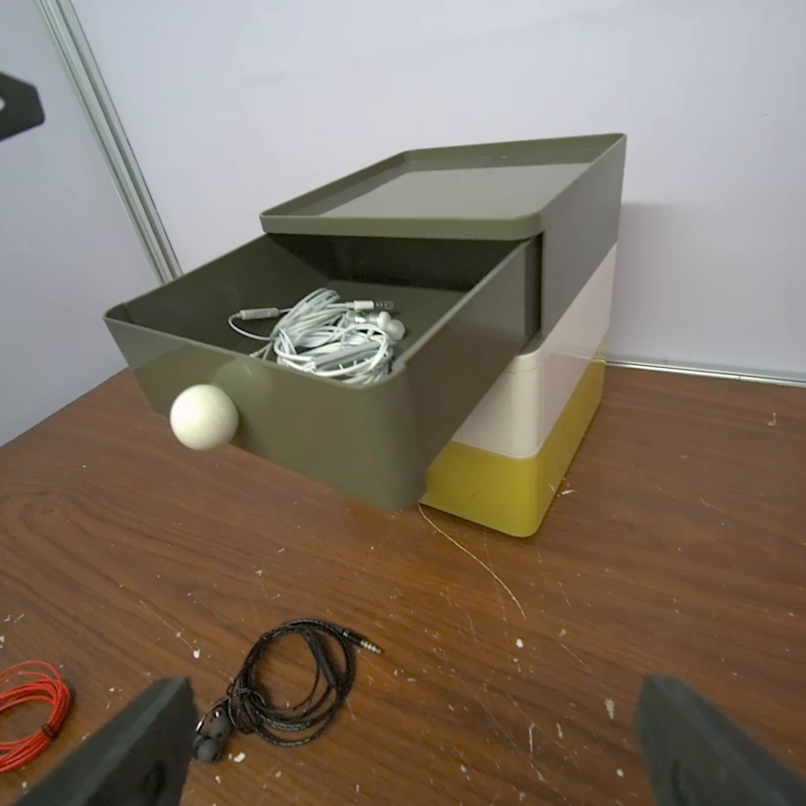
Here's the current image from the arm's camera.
- How far away from the fingertips is the cream drawer at 566,334?
- 27.3 centimetres
- Check the distance from my fingertips to the yellow drawer at 490,484.
- 25.9 centimetres
